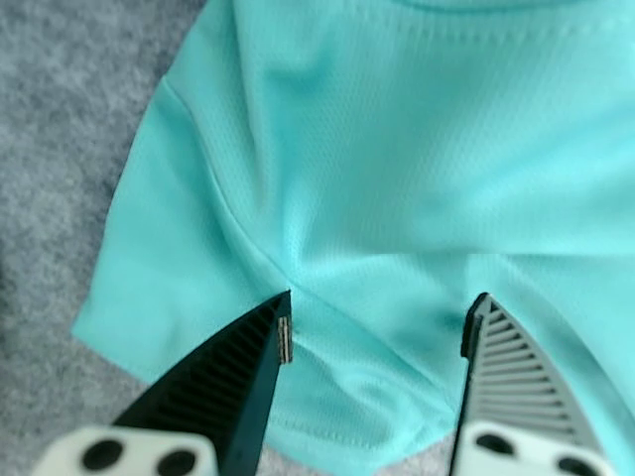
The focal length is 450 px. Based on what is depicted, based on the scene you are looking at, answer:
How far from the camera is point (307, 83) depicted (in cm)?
10.3

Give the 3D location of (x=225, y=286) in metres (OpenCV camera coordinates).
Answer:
(-0.023, 0.015, 0.126)

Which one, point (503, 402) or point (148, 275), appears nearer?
point (503, 402)

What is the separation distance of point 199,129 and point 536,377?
9.1cm

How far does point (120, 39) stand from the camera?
0.104 m

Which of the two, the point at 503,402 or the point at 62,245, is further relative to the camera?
the point at 62,245

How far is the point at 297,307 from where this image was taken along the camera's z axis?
129mm

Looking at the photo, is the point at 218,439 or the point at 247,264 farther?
the point at 247,264

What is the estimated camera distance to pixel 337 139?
4.29 inches

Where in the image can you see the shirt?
(397, 178)

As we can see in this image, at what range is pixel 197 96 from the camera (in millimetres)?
104

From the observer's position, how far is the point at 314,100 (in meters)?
0.105

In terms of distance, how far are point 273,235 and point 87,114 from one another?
5.4 cm

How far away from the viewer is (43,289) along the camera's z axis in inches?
5.28

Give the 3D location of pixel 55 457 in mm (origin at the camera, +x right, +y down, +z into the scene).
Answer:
(-39, 35, 70)

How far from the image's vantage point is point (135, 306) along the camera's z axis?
0.417ft

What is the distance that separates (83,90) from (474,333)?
0.362 feet

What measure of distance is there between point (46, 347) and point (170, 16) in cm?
10.8
